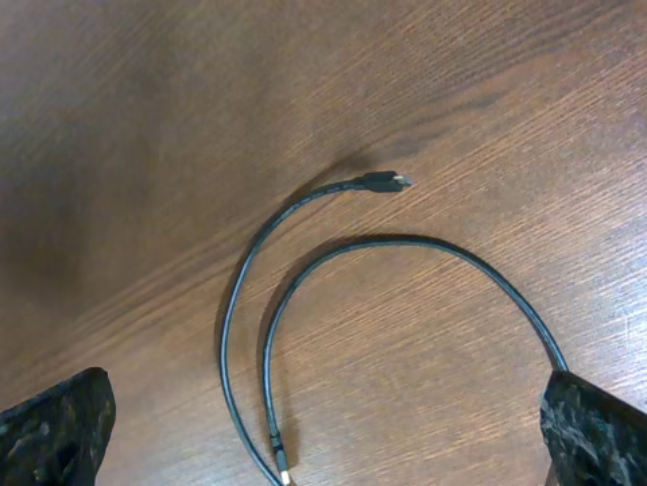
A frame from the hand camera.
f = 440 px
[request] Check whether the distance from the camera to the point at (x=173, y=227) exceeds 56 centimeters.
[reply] No
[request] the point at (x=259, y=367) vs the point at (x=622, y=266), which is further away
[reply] The point at (x=259, y=367)
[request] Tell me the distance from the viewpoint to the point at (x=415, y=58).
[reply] Around 26.7 centimeters
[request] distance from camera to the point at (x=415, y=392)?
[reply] Around 29.4 centimeters
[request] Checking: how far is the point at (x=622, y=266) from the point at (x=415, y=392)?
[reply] Around 14.7 centimeters
